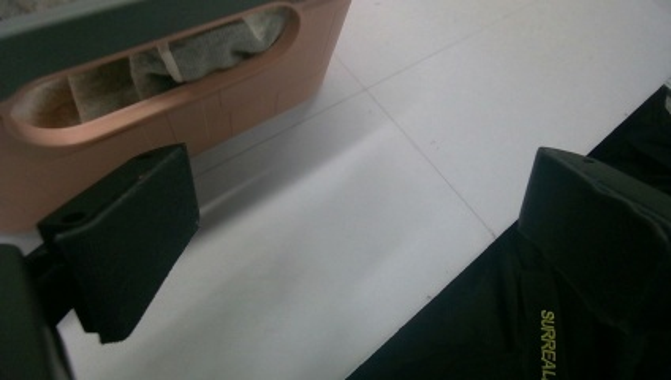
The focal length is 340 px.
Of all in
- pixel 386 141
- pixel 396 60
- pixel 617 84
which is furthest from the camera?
pixel 617 84

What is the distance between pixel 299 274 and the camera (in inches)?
5.79

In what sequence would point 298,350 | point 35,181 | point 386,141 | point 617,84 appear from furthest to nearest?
point 617,84, point 386,141, point 298,350, point 35,181

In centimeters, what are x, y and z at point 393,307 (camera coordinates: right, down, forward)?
(2.6, 5.1, 14.8)

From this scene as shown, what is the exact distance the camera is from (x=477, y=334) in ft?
0.817

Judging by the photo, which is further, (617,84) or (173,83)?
(617,84)

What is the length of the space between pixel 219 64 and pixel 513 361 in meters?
0.267

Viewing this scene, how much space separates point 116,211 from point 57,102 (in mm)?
85

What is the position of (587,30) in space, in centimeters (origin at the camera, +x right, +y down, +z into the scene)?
(19.5, -12.2, 26.1)

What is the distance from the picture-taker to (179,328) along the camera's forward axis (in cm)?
13.1

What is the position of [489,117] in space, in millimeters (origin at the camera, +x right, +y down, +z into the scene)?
(94, -43, 205)

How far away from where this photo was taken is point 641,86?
0.244 meters

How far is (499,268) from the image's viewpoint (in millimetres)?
278

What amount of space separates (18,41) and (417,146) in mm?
161

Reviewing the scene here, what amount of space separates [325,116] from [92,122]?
4.26 inches

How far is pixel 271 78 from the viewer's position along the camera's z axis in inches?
5.58

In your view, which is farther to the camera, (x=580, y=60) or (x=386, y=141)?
(x=580, y=60)

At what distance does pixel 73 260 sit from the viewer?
0.054 metres

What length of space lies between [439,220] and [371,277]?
4.7 cm

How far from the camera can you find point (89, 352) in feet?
0.401

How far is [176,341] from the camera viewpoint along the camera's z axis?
5.08 inches

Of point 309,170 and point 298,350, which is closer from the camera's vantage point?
point 298,350

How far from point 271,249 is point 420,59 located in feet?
0.494
